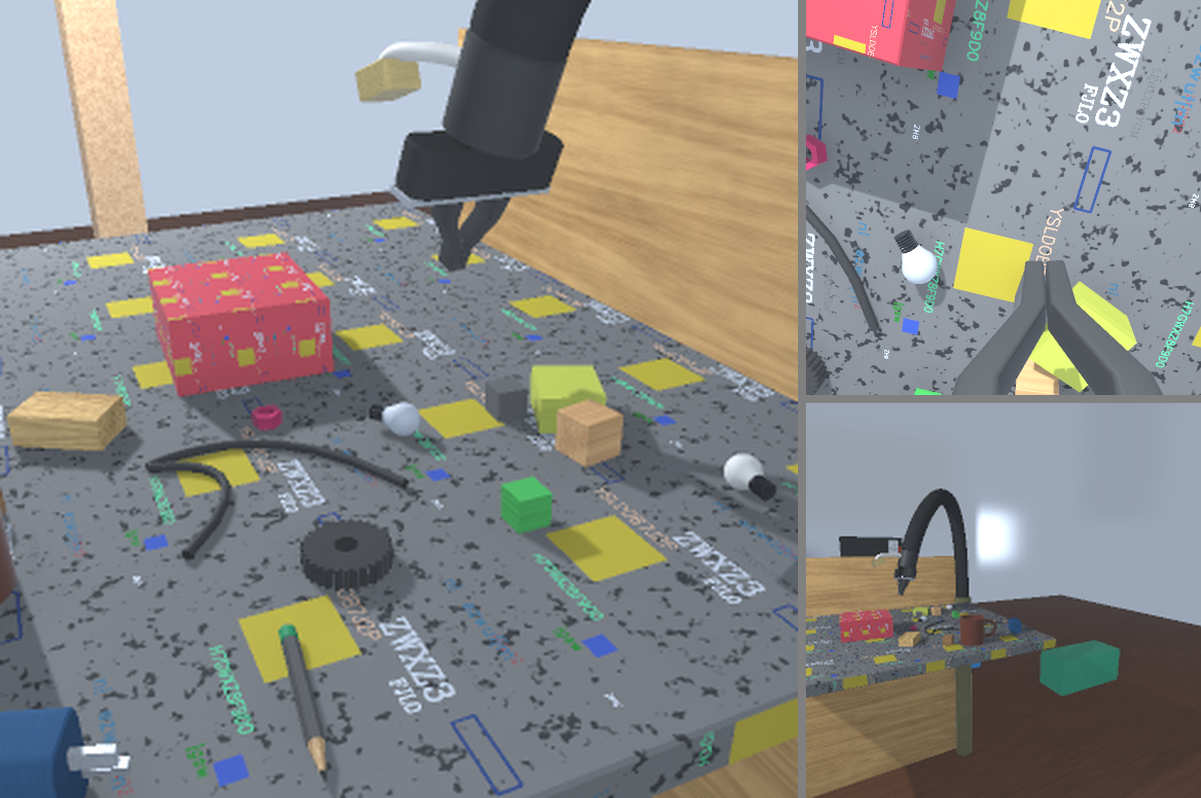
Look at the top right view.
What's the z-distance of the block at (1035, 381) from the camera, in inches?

Estimated at 9.6in.

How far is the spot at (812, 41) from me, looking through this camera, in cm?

I'd say 20.8cm.

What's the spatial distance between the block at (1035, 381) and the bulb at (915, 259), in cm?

About 12.5cm.

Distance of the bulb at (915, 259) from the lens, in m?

I'd estimate 0.226m.

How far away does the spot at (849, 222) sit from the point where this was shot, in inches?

About 9.6in from the camera.

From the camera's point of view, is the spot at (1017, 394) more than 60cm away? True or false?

False.

